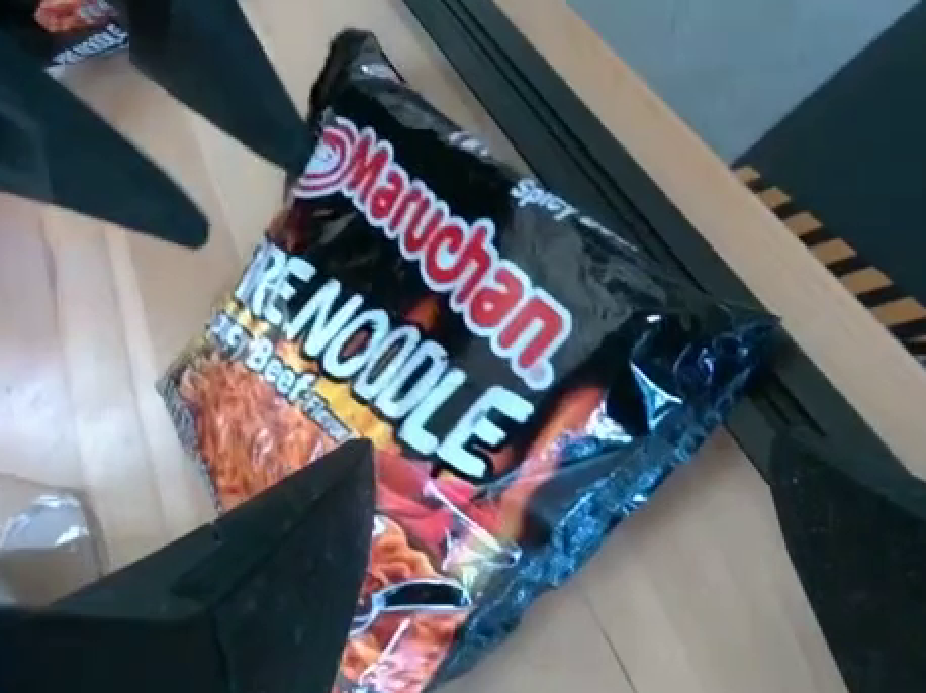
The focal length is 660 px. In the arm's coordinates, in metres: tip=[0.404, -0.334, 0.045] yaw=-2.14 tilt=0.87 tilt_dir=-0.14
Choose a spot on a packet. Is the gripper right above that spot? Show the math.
Packet: pixel (445, 324)
Where the gripper would land: (593, 490)
Gap right in the image ≈ -0.023 m
Gap up in the image ≈ 0.032 m
Image right, in the arm's axes = (cos(yaw), sin(yaw)) = (cos(-2.14), sin(-2.14)) = (-0.539, -0.842)
Image up, in the arm's axes = (-sin(yaw), cos(yaw)) = (0.842, -0.539)
Move = gap right × image right + gap up × image up = -0.023 × (-0.539, -0.842) + 0.032 × (0.842, -0.539) = (0.039, 0.002) m
Goal = tip + move = (0.404, -0.334) + (0.039, 0.002) = (0.443, -0.332) m
Distance to move = √(0.039² + 0.002²) = 0.039 m
Lined up (within 0.02 m)? 0.039 ≥ 0.02, so no
